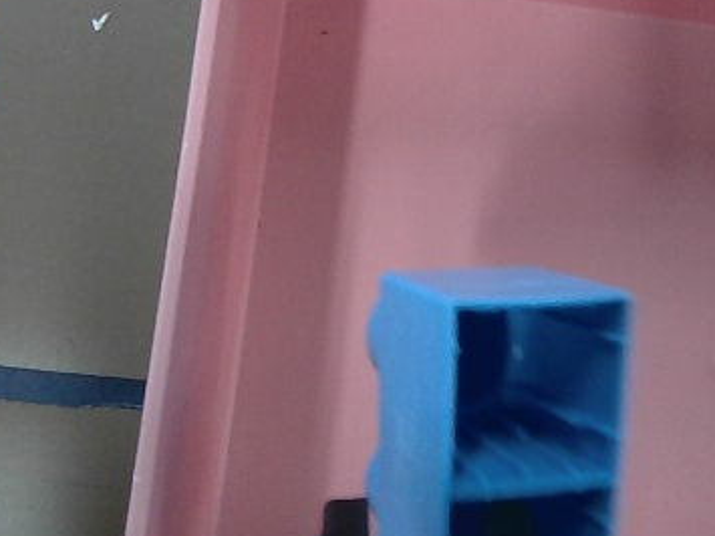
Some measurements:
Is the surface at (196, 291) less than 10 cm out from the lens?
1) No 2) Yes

1

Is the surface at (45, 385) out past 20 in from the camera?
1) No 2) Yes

1

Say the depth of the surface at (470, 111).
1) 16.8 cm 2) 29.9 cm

2

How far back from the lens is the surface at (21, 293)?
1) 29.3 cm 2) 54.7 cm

1

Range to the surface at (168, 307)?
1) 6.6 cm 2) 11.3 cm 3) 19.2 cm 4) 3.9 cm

3

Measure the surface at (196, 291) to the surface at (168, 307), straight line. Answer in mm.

17 mm

